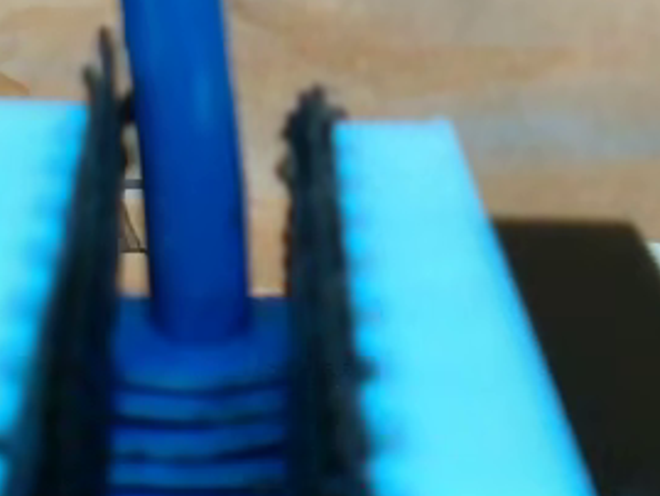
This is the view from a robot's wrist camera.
What distance separates point column 72, row 87 from point column 621, row 151, in mm?
179 millimeters
Estimate how far from the lens point column 621, row 151 is. Answer in mm.
490 millimeters
Range to point column 322, row 20, in mm?
463 millimeters
